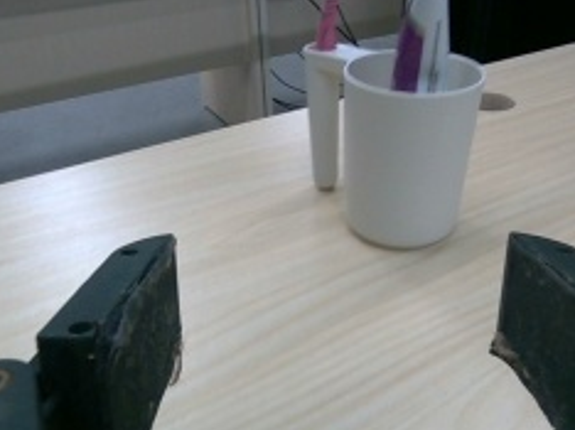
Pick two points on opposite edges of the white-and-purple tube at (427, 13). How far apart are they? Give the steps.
Physical span ≈ 1.9 cm
Opposite edges: (407, 11), (446, 16)
Span in the image = √((446 - 407)² + (16 - 11)²) = 39 px
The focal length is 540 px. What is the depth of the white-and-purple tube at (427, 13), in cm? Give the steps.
Distance from the camera = focal length × physical span / span in the image = 540 × 1.9 / 39 = 26.3 cm
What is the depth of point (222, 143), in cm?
44.8
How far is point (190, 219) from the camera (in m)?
0.351
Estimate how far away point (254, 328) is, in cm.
26.5
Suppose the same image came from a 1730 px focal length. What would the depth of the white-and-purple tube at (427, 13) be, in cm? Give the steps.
Distance from the camera = focal length × physical span / span in the image = 1730 × 1.9 / 39 = 84.3 cm
